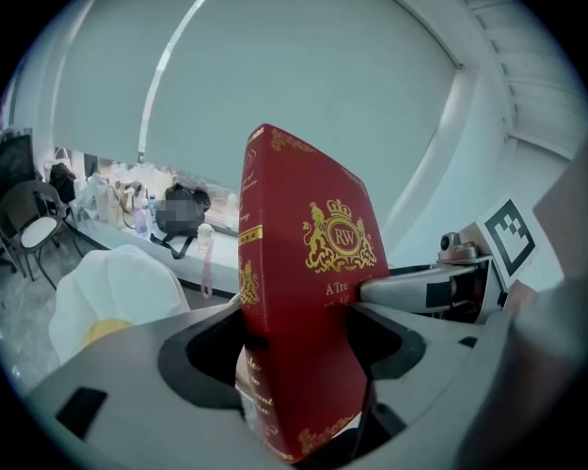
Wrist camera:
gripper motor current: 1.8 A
- what depth is the book at column 303, row 287 at
I need it in cm.
- 9.5 cm
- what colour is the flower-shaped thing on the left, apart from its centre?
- white
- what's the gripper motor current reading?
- 1.8 A
- Depth reading at the spot at pixel column 286, row 121 in cm?
- 59.6 cm
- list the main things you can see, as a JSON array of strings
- ["red book with gold crest", "gripper", "white flower-shaped object", "chair", "black bag", "bottles", "black and white marker", "window blinds"]
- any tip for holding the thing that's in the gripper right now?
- grip firmly but gently, keep it closed
